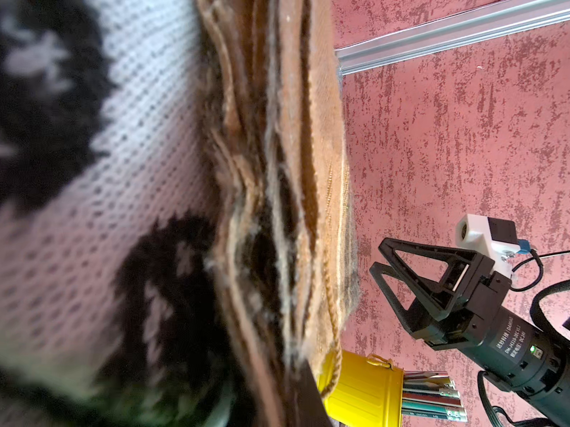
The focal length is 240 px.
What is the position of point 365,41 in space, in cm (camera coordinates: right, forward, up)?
(13.9, 41.7, 28.0)

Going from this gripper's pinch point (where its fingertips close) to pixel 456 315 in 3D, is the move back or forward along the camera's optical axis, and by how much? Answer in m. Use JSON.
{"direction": "forward", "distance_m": 0.131}

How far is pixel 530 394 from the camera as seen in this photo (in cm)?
21.1

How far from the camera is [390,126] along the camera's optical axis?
448mm

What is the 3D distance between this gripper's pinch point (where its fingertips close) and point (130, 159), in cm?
8.1

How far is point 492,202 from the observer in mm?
395

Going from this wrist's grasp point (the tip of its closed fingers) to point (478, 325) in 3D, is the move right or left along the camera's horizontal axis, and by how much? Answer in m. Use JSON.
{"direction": "right", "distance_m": 0.170}

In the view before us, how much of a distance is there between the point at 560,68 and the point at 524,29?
0.070 m

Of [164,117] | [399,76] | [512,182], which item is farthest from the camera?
[399,76]

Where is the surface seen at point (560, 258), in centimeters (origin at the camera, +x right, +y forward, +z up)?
(40.9, 36.8, -6.3)

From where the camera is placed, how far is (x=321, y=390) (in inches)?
3.90

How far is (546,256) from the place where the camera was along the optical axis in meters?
0.339

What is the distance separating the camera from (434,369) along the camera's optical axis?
47.4 centimetres

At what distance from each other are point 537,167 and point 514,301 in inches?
7.93

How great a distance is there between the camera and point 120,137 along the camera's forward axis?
0.050m

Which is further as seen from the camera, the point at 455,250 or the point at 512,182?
the point at 512,182

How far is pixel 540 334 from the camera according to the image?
220mm

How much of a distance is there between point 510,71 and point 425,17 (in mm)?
145

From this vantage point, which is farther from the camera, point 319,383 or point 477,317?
point 477,317

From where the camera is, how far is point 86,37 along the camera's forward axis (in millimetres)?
45

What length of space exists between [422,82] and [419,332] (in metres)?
0.374

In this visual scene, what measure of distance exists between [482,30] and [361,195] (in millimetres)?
291

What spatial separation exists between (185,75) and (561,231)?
0.530 m

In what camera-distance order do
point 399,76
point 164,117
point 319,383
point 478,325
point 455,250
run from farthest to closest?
point 399,76 > point 455,250 > point 478,325 > point 319,383 > point 164,117

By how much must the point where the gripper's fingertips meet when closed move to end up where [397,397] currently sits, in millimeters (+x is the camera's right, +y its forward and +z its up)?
(151, 226, -178)

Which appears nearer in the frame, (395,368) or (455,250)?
(455,250)

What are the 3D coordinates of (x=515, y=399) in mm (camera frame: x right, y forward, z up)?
(393, 421, -297)
